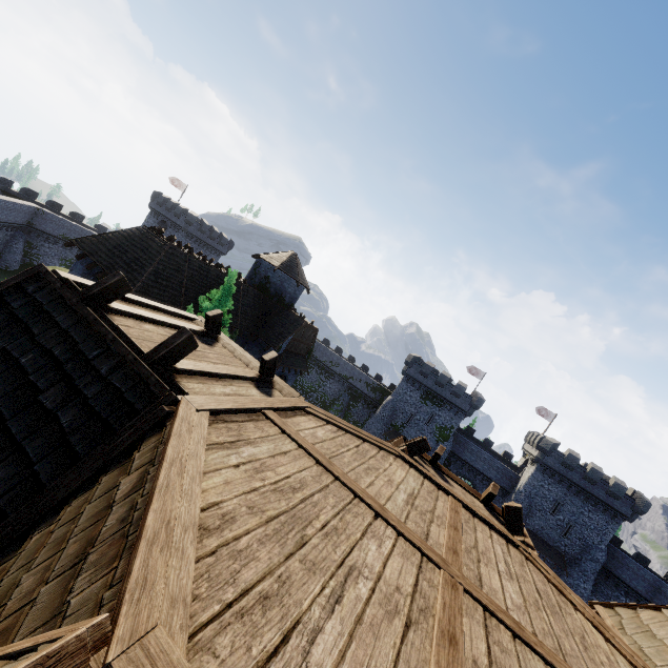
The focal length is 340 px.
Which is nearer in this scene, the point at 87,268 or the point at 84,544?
the point at 84,544

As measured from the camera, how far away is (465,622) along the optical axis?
2866 mm

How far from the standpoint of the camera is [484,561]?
433 centimetres

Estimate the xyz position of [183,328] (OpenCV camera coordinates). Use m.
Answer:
(-1.78, -0.06, 3.98)

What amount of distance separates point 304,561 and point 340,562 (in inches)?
15.9

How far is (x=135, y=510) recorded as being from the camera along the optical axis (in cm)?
206

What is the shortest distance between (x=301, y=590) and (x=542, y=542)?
2021 inches

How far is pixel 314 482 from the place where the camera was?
3.57 m

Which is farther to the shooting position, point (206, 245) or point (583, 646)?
point (206, 245)

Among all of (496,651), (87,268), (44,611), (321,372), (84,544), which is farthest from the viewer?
(321,372)

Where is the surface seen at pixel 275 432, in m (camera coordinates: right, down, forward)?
(-0.73, 1.23, 4.17)

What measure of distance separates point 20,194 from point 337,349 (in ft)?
162

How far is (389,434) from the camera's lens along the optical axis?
1900 inches

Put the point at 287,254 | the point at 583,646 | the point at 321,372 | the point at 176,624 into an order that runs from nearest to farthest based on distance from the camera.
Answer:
the point at 176,624, the point at 583,646, the point at 287,254, the point at 321,372

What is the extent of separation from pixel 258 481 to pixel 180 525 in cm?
103

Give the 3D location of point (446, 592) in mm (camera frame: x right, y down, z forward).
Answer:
(1024, 2362, 3057)

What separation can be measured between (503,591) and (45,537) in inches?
179

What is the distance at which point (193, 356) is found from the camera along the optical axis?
16.2 feet

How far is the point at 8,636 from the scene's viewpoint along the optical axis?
5.47 ft

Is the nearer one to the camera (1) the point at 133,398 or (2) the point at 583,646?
(1) the point at 133,398

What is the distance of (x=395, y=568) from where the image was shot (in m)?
2.98

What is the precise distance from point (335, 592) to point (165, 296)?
2115 centimetres

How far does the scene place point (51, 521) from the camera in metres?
2.53
